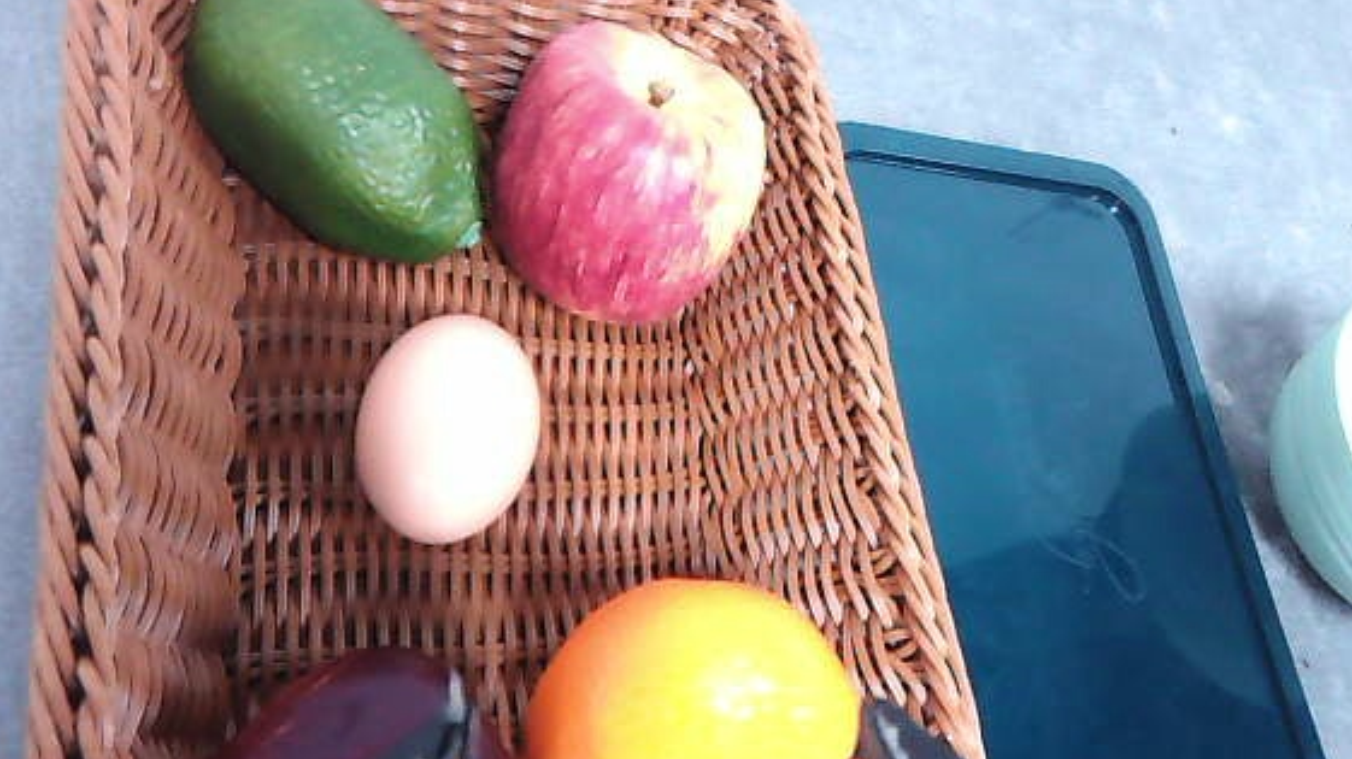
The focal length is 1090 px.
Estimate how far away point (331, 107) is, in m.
0.261
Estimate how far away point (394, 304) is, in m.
0.304
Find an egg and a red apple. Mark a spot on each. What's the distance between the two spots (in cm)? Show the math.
Egg: pixel (449, 401), depth ≈ 25.6 cm
Red apple: pixel (627, 186), depth ≈ 26.9 cm
Offset across the image ≈ 6.8 cm
Depth offset = 26.9 − 25.6 = 1.3 cm
Distance = √(offset across the image² + depth offset²) = √(6.8² + 1.3²) = 6.9 cm
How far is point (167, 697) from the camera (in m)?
0.222
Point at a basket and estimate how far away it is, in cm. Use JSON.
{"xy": [729, 444], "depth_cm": 31.8}
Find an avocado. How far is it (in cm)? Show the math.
Position in the image: (316, 95)
Edge pixels: (267, 194), (410, 37)
Apparent span = √((410 − 267)² + (194 − 37)²) = 212 px
Actual span ≈ 5.4 cm
Depth = focal length × actual span / apparent span = 1090 × 5.4 / 212 = 27.8 cm
